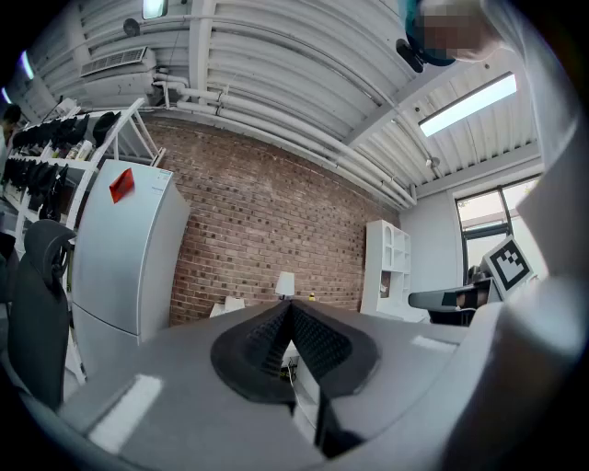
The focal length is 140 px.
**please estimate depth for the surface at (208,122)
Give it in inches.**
48.2 inches from the camera.

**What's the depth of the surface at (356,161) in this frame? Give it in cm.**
About 171.7 centimeters from the camera.

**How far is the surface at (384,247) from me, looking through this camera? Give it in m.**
Looks like 1.643 meters.

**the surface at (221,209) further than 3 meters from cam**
no

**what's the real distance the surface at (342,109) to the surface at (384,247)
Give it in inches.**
My estimate is 71.8 inches.

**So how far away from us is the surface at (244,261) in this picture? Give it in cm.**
That's 121.4 centimeters.

